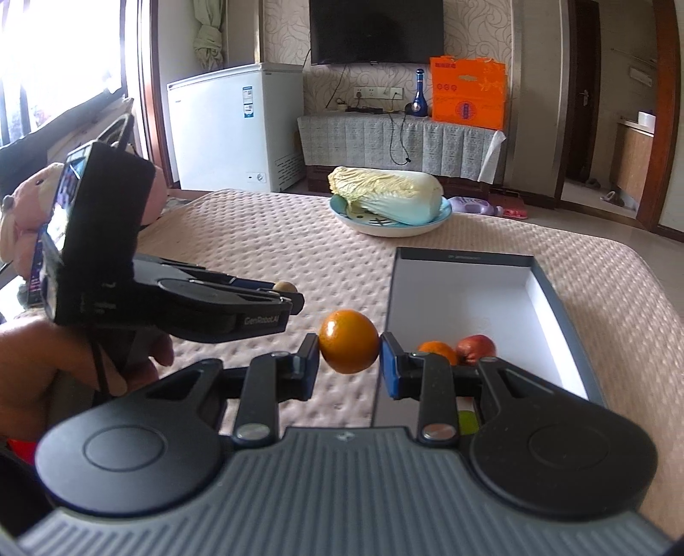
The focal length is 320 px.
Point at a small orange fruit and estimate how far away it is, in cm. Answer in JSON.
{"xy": [347, 338], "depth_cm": 13.1}
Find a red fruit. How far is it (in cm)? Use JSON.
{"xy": [471, 348], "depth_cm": 23.8}
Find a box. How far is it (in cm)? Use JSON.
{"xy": [469, 89], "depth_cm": 140.5}
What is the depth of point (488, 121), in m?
1.458
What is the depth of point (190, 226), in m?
0.537
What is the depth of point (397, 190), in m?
0.471
